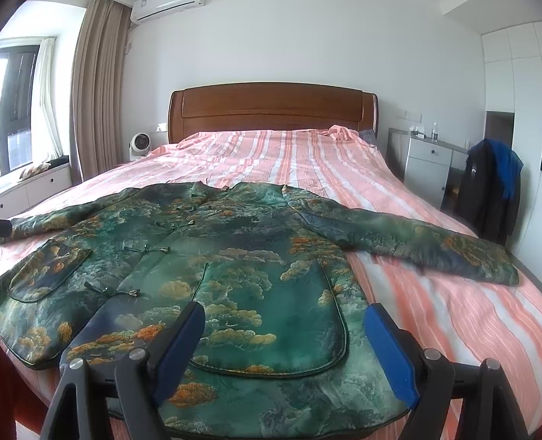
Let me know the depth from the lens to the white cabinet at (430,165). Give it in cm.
about 148.2 cm
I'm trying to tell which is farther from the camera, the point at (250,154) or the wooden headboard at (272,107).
the wooden headboard at (272,107)
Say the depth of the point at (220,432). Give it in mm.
about 98 mm
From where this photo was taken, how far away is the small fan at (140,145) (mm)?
about 1927 mm
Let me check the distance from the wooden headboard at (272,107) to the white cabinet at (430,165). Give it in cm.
about 132.7 cm
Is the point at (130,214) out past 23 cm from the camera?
yes
